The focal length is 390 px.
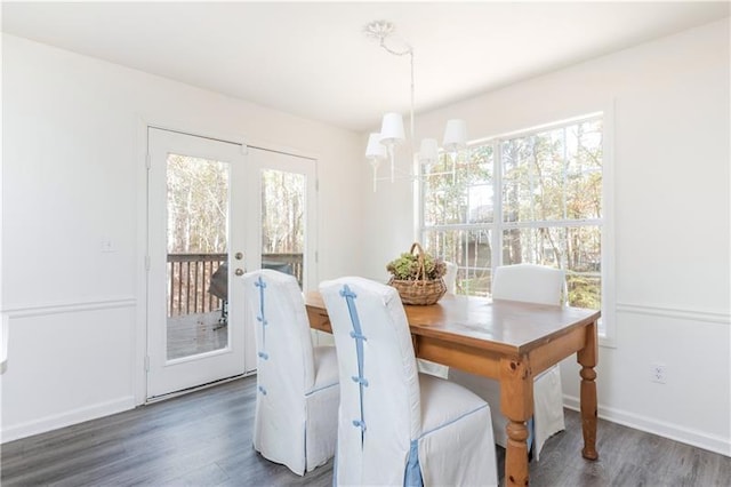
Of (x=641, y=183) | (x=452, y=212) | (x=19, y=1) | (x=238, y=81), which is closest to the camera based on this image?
(x=19, y=1)

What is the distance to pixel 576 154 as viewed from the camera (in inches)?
110

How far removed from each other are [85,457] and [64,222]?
1.38m

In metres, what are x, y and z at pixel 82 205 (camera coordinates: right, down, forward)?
(-1.82, -0.25, 2.52)

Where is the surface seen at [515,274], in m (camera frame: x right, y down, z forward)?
(0.95, 0.20, 2.47)

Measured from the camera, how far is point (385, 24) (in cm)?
217

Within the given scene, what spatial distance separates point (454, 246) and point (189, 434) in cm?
246

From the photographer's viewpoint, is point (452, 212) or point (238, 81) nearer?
point (238, 81)

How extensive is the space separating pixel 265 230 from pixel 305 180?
0.67 meters

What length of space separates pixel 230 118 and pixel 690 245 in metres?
3.30

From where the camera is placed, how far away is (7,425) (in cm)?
224

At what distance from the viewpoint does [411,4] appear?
2006 millimetres

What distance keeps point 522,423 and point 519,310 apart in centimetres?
67

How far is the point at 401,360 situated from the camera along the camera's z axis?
143 cm

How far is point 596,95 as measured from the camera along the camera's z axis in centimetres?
260

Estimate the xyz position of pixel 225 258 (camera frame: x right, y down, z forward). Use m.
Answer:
(-1.14, 0.13, 3.21)

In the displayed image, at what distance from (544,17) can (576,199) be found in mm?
1240

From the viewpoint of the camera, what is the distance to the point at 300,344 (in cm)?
186

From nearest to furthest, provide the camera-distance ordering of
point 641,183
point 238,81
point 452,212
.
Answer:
point 641,183 < point 238,81 < point 452,212

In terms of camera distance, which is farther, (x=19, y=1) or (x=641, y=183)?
(x=641, y=183)

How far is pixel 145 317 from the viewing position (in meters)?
2.80

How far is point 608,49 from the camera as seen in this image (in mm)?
2473

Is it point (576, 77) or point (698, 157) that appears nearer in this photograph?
point (698, 157)
